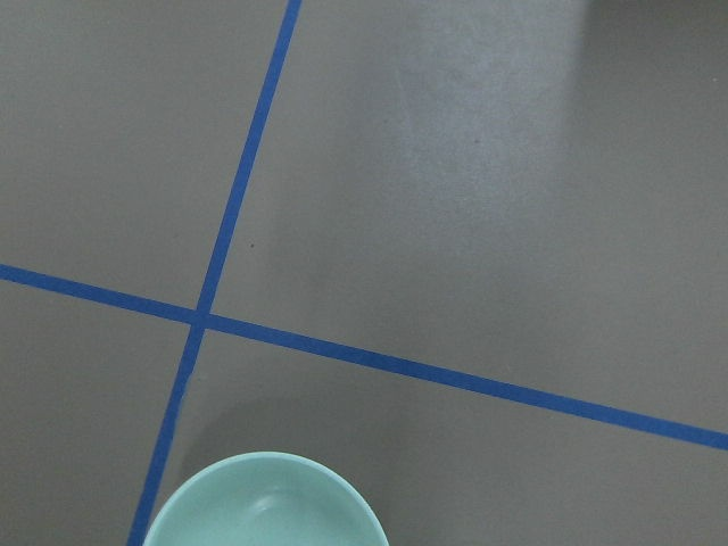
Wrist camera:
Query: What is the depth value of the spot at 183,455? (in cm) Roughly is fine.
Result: 34
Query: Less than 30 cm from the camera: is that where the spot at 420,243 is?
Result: no
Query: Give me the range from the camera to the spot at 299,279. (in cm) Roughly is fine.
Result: 35
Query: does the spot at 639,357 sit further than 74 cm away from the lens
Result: no
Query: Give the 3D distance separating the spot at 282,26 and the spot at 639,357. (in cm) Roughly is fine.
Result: 34
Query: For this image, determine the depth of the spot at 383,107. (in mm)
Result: 374
